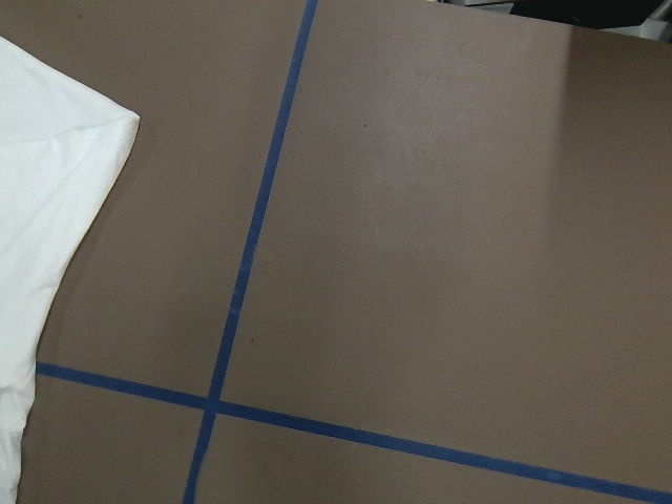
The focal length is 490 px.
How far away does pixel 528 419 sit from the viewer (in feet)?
1.290

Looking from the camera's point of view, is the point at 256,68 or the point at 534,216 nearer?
the point at 534,216

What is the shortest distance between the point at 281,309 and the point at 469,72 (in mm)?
276

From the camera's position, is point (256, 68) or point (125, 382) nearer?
point (125, 382)

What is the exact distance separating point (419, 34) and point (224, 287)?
0.296m

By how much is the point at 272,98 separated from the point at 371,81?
9.2 cm

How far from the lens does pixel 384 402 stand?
39.7cm

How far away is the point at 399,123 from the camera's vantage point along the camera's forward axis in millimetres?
441

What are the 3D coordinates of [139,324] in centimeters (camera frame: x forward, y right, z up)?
(41.0, -16.7, -6.3)

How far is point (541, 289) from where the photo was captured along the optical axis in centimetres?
41.2

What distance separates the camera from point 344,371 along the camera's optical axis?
40.1 cm

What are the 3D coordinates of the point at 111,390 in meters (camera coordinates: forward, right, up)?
(0.400, -0.186, -0.115)

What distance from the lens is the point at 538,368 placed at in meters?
0.401

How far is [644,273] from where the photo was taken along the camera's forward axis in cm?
41.4

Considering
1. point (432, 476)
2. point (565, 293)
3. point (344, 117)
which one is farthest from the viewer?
point (344, 117)

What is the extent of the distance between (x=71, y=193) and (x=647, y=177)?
510 mm

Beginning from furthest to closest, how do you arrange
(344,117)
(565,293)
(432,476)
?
(344,117), (565,293), (432,476)

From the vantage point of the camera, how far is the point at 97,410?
0.397m

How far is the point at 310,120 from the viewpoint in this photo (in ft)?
1.452

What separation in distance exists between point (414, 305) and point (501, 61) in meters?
0.242

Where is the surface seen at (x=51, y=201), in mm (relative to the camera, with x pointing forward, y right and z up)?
(428, -252, 44)

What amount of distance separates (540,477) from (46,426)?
15.76 inches
